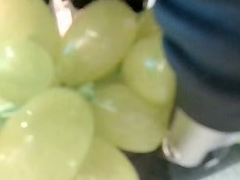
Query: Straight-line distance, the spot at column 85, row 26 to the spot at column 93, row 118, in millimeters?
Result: 32 millimetres
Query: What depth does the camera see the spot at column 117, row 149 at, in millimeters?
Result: 92 millimetres
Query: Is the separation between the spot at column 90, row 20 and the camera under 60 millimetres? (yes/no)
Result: no
